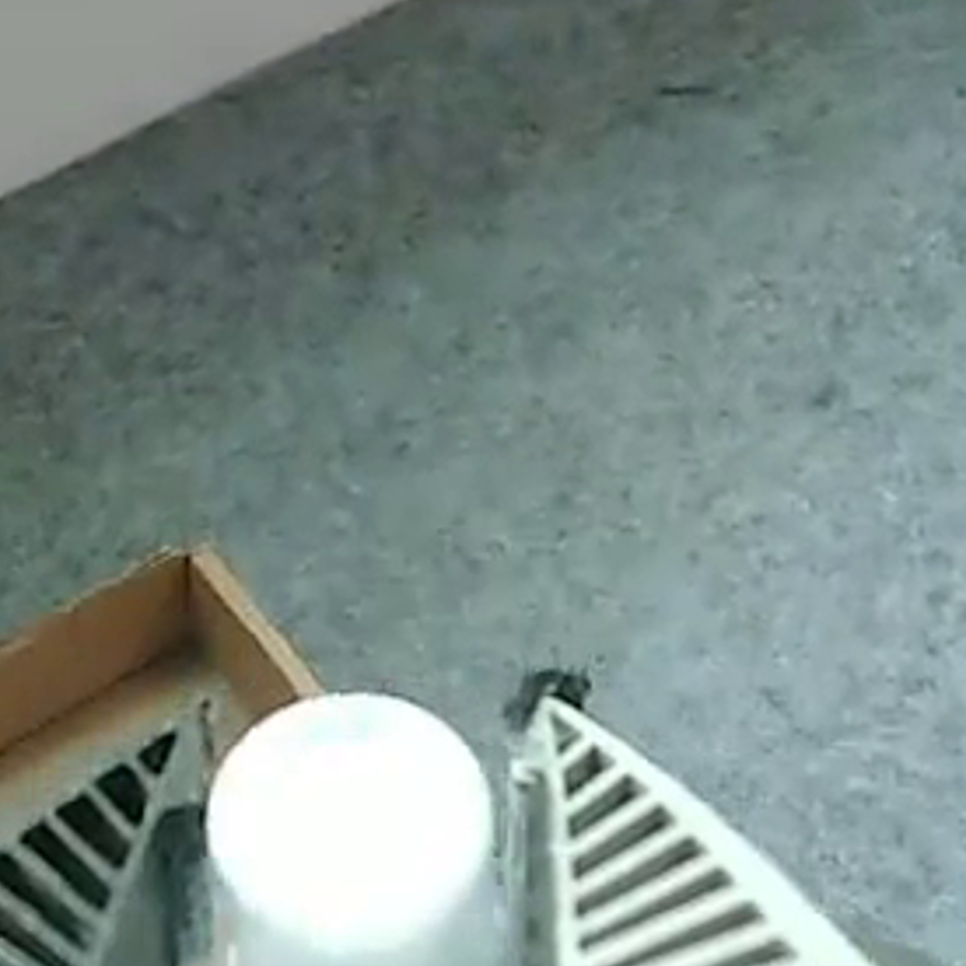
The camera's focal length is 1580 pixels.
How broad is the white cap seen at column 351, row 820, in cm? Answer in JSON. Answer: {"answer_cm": 2.2}
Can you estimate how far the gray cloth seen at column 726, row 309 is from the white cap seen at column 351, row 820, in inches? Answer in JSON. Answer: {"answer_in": 16.0}
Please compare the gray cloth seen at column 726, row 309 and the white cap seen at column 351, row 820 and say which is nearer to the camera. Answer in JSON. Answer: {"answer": "white cap"}
